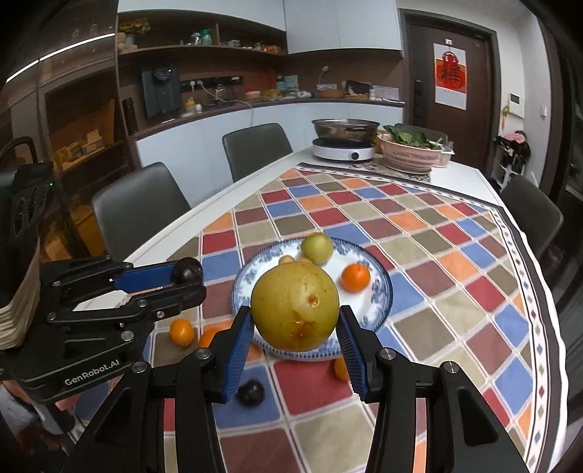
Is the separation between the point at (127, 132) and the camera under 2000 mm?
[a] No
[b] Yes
[b] Yes
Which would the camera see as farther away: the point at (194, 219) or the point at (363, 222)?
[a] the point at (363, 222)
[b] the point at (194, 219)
[b] the point at (194, 219)
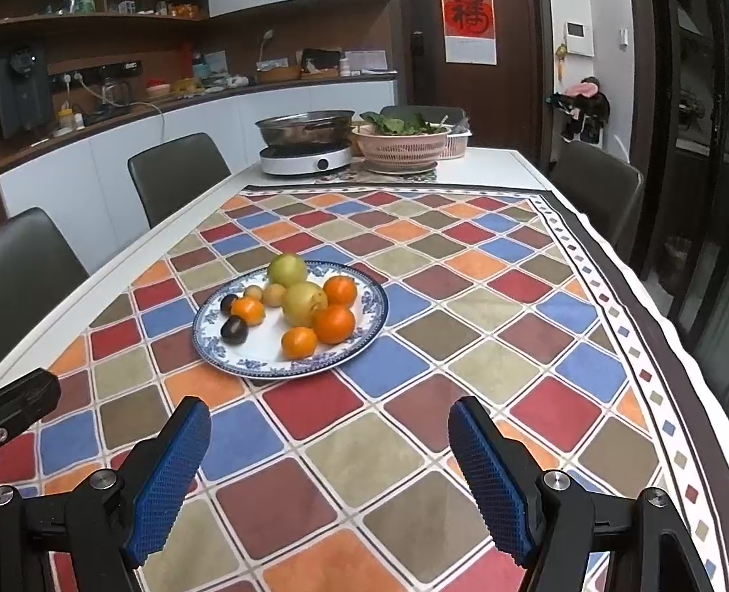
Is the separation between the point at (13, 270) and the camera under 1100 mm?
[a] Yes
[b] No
[a] Yes
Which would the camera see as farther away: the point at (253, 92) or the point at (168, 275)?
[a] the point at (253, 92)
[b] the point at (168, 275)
[a] the point at (253, 92)
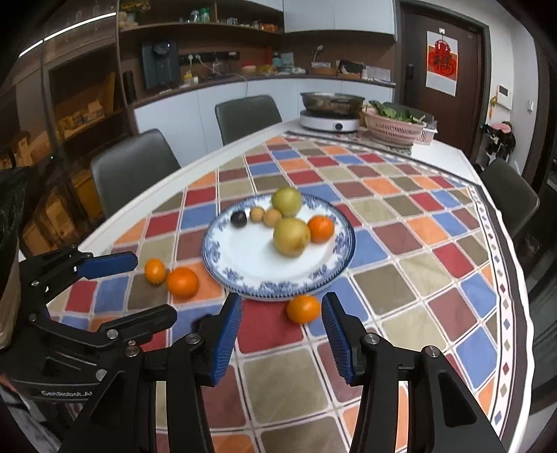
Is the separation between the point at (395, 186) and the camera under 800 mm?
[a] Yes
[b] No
[a] Yes
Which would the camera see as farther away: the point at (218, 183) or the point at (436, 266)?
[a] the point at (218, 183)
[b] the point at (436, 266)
[a] the point at (218, 183)
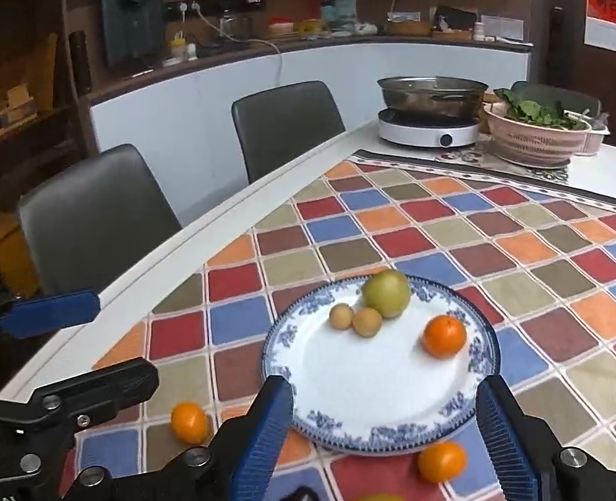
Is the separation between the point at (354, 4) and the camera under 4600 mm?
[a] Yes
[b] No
[a] Yes
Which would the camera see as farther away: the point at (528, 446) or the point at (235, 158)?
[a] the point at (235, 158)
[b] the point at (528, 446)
[a] the point at (235, 158)
